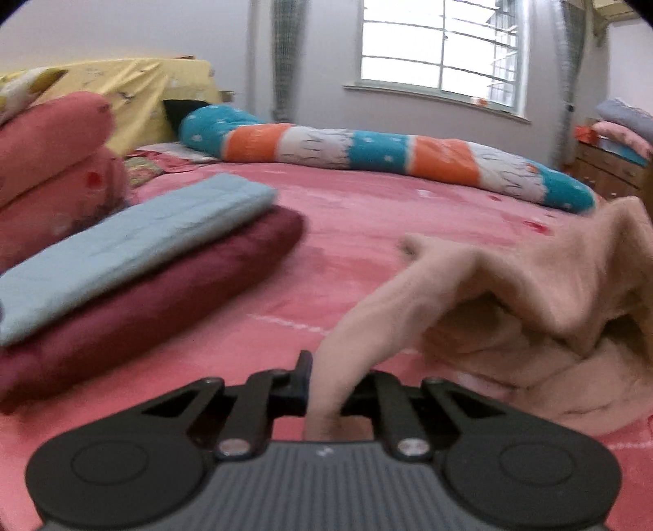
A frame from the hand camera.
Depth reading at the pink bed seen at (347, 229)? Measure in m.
around 0.540 m
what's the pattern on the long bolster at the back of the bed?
It has wide bands across it, some with white dots and some with printed drawings.
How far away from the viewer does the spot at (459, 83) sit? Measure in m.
around 1.771 m
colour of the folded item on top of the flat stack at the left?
pale blue
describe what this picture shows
A wrist or hand-held gripper camera view over a bed with folded fabrics, a crumpled cloth by the gripper, a long bolster and a barred window behind.
